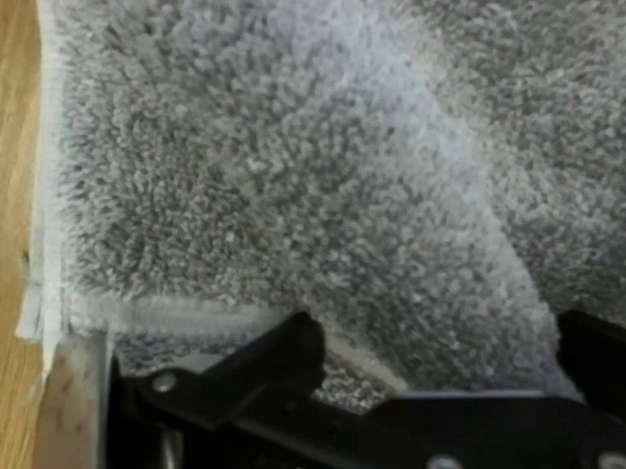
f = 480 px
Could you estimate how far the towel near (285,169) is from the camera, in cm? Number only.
12.0
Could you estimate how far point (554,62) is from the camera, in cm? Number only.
11.8
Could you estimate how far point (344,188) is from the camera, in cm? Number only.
11.7
